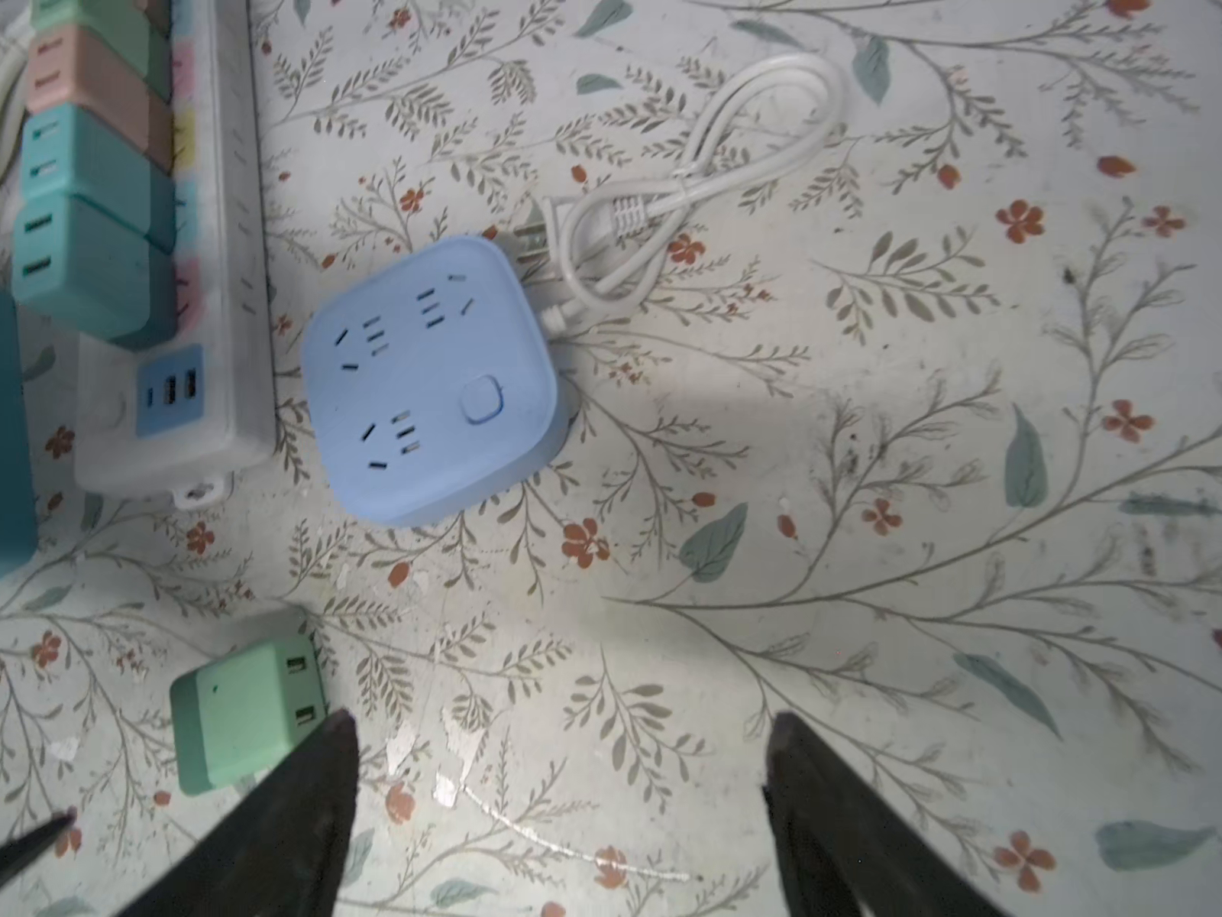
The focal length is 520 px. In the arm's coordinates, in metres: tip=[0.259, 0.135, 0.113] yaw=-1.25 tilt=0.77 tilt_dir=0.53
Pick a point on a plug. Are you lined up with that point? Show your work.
Plug: pixel (237, 715)
Spot straight below the gripper: (614, 670)
Offset right in the image ≈ -0.136 m
Offset up in the image ≈ -0.014 m
Image right, in the arm's axes = (cos(yaw), sin(yaw)) = (cos(-1.25), sin(-1.25)) = (0.315, -0.949)
Image up, in the arm's axes = (-sin(yaw), cos(yaw)) = (0.949, 0.315)
Move = offset right * image right + offset up * image up = -0.136 * (0.315, -0.949) + (-0.014) * (0.949, 0.315) = (-0.056, 0.125) m
Target = tip + move = (0.259, 0.135) + (-0.056, 0.125) = (0.203, 0.260) m
Length of the move = sqrt((-0.056)^2 + 0.125^2) = 0.137 m
Lined up (within 0.02 m)? 0.137 >= 0.02, so no
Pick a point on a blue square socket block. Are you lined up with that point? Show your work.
Blue square socket block: pixel (428, 380)
Spot straight below the gripper: (614, 670)
Offset right in the image ≈ -0.066 m
Offset up in the image ≈ 0.101 m
Image right, in the arm's axes = (cos(yaw), sin(yaw)) = (cos(-1.25), sin(-1.25)) = (0.315, -0.949)
Image up, in the arm's axes = (-sin(yaw), cos(yaw)) = (0.949, 0.315)
Move = offset right * image right + offset up * image up = -0.066 * (0.315, -0.949) + 0.101 * (0.949, 0.315) = (0.075, 0.094) m
Target = tip + move = (0.259, 0.135) + (0.075, 0.094) = (0.334, 0.229) m
Length of the move = sqrt(0.075^2 + 0.094^2) = 0.120 m
Lined up (within 0.02 m)? 0.120 >= 0.02, so no
